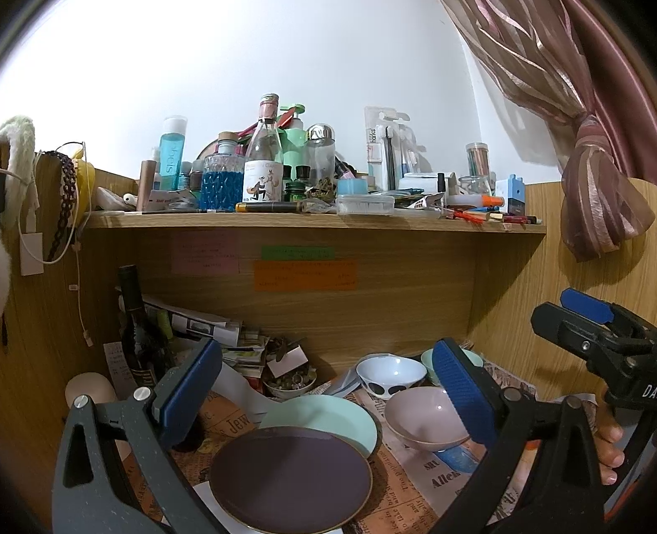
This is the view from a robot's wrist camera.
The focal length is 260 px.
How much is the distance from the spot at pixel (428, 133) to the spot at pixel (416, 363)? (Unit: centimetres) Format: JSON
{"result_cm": 51.1}

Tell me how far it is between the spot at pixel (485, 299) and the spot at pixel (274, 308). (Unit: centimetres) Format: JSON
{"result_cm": 47.1}

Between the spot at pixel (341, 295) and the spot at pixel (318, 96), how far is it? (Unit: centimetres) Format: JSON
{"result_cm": 41.8}

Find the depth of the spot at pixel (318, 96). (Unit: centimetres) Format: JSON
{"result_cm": 44.5}

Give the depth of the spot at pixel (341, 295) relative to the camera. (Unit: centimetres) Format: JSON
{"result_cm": 50.4}

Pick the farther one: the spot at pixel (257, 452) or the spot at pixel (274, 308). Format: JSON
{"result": "spot at pixel (274, 308)"}

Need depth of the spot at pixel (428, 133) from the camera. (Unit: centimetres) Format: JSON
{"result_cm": 50.1}

